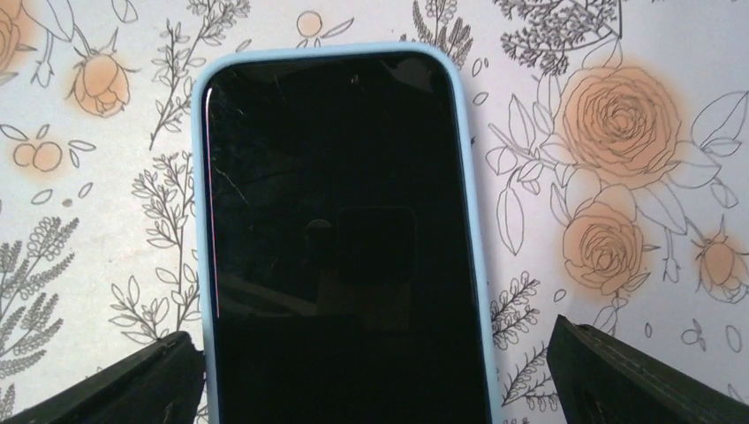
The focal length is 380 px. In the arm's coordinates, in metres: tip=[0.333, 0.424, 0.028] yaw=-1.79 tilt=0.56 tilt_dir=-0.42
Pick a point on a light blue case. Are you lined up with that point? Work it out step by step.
Light blue case: at (375, 48)
Spot straight below the gripper: (379, 340)
Error right in the image ≈ -0.001 m
Error up in the image ≈ 0.083 m
Image right, in the arm's axes = (cos(yaw), sin(yaw)) = (cos(-1.79), sin(-1.79)) = (-0.217, -0.976)
Image up, in the arm's axes = (-sin(yaw), cos(yaw)) = (0.976, -0.217)
Move = error right × image right + error up × image up = -0.001 × (-0.217, -0.976) + 0.083 × (0.976, -0.217) = (0.081, -0.017) m
Target = tip + move = (0.333, 0.424) + (0.081, -0.017) = (0.414, 0.407) m
Distance to move = √(0.081² + (-0.017)²) = 0.083 m
Lined up (within 0.02 m)? 0.083 ≥ 0.02, so no
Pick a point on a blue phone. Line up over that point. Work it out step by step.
Blue phone: at (344, 298)
Spot straight below the gripper: (379, 340)
Error right in the image ≈ -0.010 m
Error up in the image ≈ 0.012 m
Image right, in the arm's axes = (cos(yaw), sin(yaw)) = (cos(-1.79), sin(-1.79)) = (-0.217, -0.976)
Image up, in the arm's axes = (-sin(yaw), cos(yaw)) = (0.976, -0.217)
Move = error right × image right + error up × image up = -0.010 × (-0.217, -0.976) + 0.012 × (0.976, -0.217) = (0.014, 0.007) m
Target = tip + move = (0.333, 0.424) + (0.014, 0.007) = (0.347, 0.431) m
Distance to move = √(0.014² + 0.007²) = 0.016 m
Lined up to begin with (within 0.02 m)? 0.016 < 0.02, so yes
